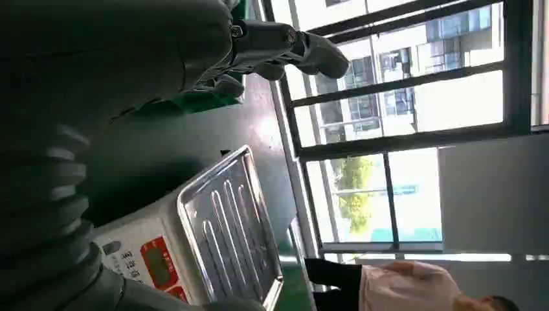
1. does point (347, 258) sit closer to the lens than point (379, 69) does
no
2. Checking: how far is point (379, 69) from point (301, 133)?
~0.99 meters
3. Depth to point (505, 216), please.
~2.43 meters
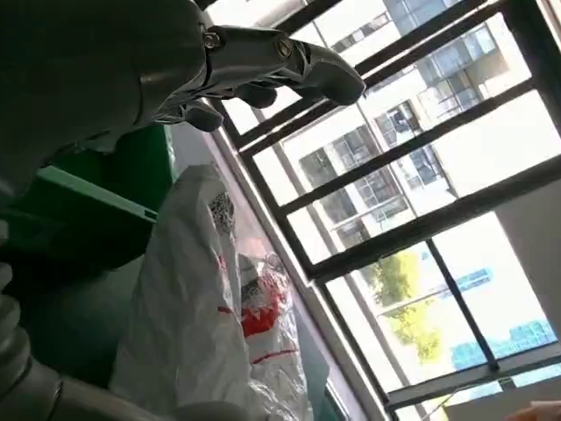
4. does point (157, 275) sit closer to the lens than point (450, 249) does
yes
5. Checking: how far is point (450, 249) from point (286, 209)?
~1.21 meters
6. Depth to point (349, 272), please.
~2.81 meters
